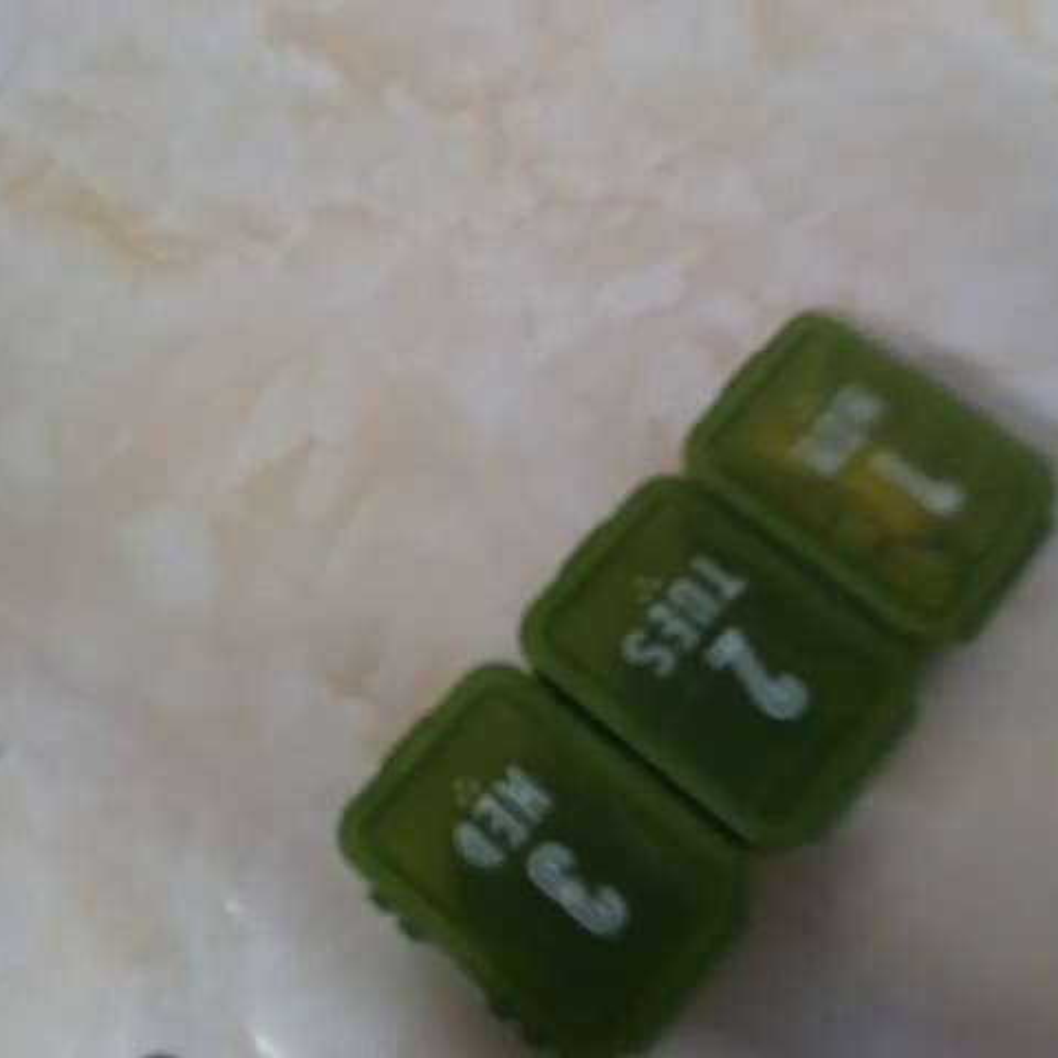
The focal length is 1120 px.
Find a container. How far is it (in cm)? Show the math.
Position in the image: (706, 686)
Opposite edges: (582, 547), (868, 775)
Apparent size = √((868 − 582)² + (775 − 547)²) = 366 px
Actual size ≈ 4.1 cm
Distance = focal length × actual size ÷ apparent size = 1120 × 4.1 ÷ 366 = 12.5 cm
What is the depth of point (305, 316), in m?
0.169
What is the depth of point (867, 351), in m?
0.136
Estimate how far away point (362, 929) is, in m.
0.136
